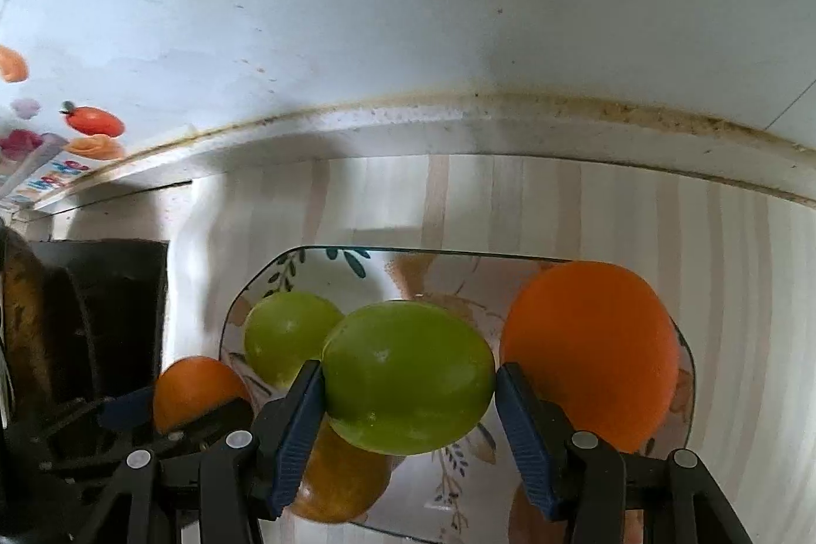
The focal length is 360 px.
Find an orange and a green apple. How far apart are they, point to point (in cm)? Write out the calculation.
Orange: pixel (590, 333), depth ≈ 10.8 cm
Green apple: pixel (408, 373), depth ≈ 9.6 cm
Gap across the image ≈ 6.0 cm
Depth gap = 10.8 − 9.6 = 1.2 cm
Total distance = √(gap across the image² + depth gap²) = √(6.0² + 1.2²) = 6.1 cm
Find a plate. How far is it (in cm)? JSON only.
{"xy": [450, 497], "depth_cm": 17.5}
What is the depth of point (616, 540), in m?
0.041
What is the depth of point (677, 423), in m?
0.134
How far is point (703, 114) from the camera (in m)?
0.128
